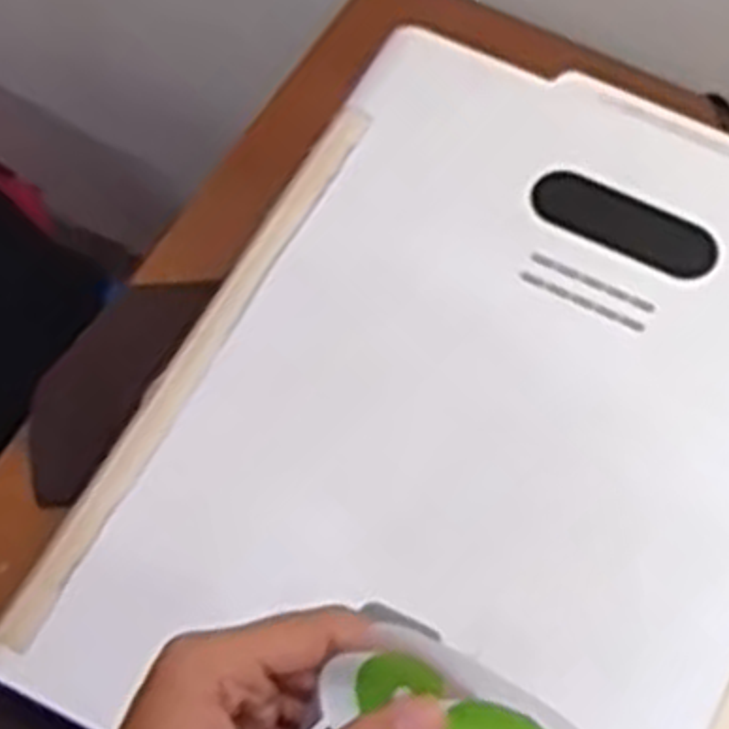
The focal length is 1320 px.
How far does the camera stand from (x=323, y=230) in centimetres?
82.5

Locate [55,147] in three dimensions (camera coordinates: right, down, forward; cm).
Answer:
(-46.0, -31.8, 206.3)

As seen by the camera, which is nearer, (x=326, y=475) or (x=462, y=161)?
(x=326, y=475)

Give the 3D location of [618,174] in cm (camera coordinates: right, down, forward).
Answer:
(16.1, -11.9, 84.9)

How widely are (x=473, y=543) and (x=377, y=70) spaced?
336 mm

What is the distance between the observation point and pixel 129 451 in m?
0.770

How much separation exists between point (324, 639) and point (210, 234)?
0.682m

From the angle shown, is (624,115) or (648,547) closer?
(648,547)

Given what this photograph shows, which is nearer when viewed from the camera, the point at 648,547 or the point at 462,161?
the point at 648,547

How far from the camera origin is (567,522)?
29.50 inches

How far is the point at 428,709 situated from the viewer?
369 millimetres

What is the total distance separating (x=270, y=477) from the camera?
2.483ft

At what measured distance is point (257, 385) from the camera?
2.549 feet

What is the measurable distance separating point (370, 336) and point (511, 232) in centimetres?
11.3

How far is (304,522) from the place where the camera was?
747 mm

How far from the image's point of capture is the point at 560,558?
0.741 m

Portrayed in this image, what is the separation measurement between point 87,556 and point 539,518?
0.256 meters

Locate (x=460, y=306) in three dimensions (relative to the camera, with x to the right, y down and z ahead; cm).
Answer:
(5.8, -3.4, 80.3)

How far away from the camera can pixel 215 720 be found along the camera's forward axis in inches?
14.61

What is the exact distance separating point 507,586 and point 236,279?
25.2cm

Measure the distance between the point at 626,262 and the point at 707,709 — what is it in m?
0.283
